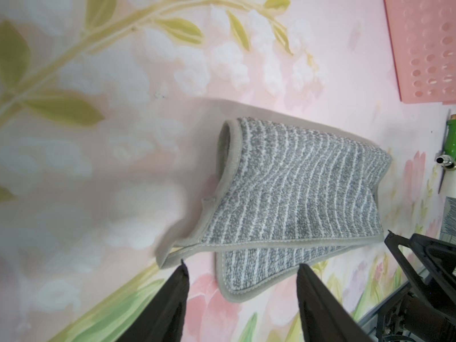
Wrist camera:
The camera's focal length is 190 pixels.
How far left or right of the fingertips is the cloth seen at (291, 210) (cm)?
Should be 4.1 centimeters to the right.
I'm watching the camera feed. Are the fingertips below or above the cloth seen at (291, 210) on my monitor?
The fingertips appear below the cloth seen at (291, 210) in the frame.
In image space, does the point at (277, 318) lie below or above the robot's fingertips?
The point at (277, 318) appears below the robot's fingertips in the image.
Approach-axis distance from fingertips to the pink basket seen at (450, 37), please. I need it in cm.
Still 19.4 centimeters.
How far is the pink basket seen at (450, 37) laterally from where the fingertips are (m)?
0.236 meters to the right, approximately.
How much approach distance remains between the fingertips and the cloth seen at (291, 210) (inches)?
The cloth seen at (291, 210): 2.8 inches.
